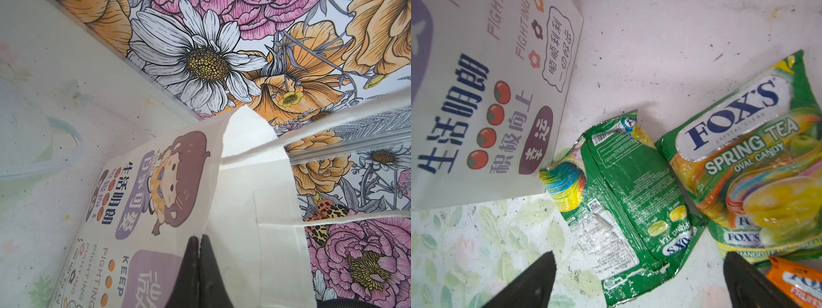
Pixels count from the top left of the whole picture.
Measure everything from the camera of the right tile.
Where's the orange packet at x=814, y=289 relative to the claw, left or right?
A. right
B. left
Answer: A
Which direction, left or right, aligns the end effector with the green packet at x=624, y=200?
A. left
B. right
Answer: A
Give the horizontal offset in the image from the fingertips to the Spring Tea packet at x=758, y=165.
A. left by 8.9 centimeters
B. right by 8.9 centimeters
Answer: B
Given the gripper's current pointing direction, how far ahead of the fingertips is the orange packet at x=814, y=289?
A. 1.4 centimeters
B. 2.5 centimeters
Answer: A
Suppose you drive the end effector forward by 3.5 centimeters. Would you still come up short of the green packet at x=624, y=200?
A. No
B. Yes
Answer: B
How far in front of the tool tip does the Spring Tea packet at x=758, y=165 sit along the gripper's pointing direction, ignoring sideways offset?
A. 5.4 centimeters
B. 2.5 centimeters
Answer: A
